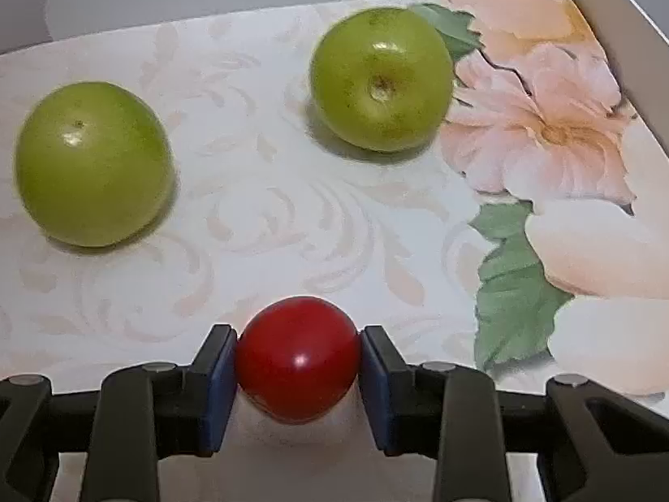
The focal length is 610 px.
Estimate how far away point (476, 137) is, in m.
0.23
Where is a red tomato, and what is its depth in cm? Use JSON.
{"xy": [300, 351], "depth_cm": 12.8}
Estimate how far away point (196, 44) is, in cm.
27.7
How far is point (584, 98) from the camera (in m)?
0.24
